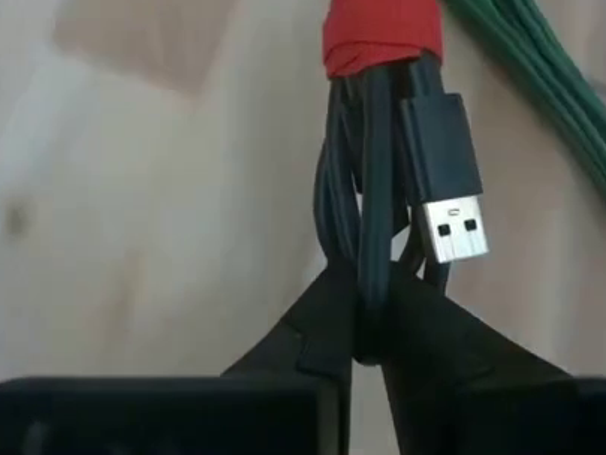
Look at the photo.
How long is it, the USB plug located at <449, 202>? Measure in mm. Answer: about 33 millimetres
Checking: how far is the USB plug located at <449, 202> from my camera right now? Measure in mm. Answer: about 97 millimetres
